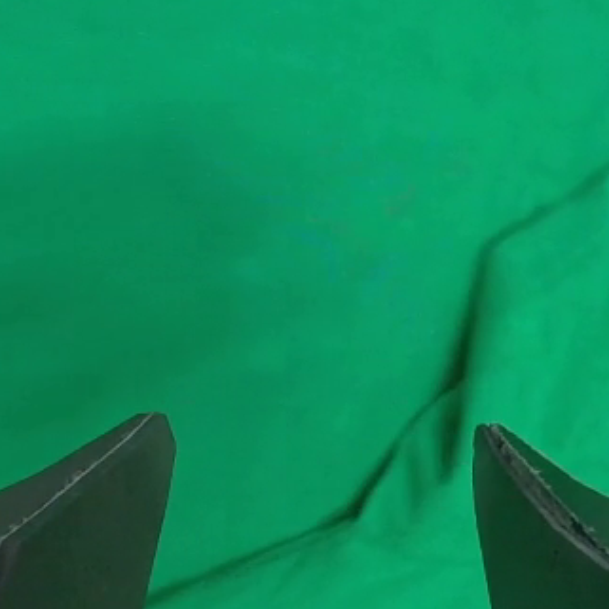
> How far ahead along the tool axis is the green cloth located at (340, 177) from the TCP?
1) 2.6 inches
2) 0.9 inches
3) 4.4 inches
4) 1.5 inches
3)
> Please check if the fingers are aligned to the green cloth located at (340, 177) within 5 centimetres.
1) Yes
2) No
1)
